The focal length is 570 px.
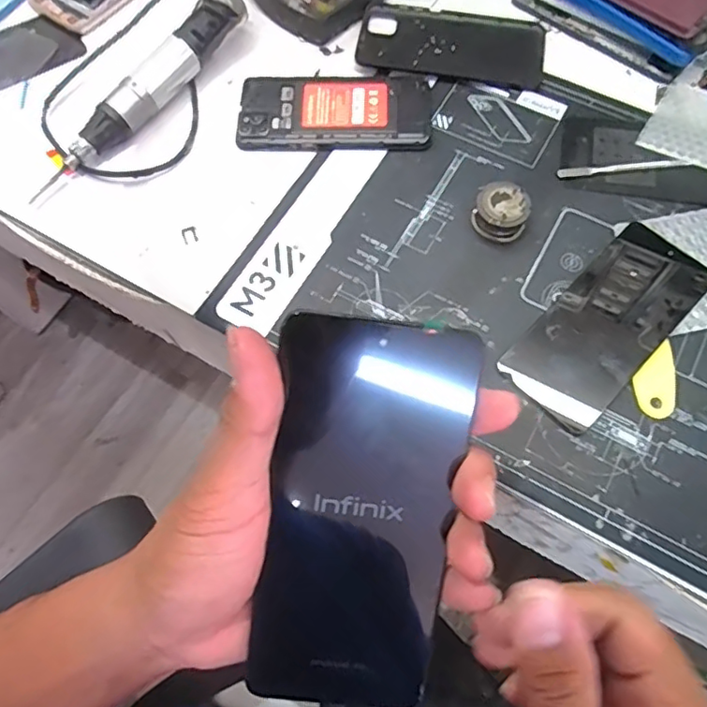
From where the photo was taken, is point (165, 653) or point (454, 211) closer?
point (165, 653)

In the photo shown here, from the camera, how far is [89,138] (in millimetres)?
453

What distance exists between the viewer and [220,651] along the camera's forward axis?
23.0 cm

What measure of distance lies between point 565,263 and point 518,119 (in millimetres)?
143

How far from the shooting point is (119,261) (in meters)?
0.430

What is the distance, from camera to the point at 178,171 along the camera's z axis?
18.14 inches

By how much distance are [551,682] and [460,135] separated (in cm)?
41.2

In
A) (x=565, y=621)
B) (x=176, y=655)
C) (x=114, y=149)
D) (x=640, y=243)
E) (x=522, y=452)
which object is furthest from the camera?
(x=114, y=149)

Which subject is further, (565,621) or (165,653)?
(165,653)

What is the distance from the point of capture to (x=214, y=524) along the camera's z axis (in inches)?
7.59

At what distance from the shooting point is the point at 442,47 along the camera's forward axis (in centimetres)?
50.8

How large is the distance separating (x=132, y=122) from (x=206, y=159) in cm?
6.6

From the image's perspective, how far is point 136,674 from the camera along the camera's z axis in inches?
9.41

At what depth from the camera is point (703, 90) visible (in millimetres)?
481

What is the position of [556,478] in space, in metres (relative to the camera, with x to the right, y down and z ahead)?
(0.129, 0.079, 0.357)

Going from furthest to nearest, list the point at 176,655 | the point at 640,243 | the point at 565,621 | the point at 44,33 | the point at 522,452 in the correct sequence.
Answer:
the point at 44,33
the point at 640,243
the point at 522,452
the point at 176,655
the point at 565,621

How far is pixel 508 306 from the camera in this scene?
0.406 meters

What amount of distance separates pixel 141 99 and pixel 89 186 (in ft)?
0.266

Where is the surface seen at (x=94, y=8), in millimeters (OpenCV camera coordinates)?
(-236, -314, 538)

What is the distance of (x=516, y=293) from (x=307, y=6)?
1.054ft

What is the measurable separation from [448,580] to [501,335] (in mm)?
211

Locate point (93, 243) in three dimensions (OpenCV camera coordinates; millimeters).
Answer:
(-196, -83, 439)

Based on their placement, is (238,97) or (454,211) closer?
(454,211)
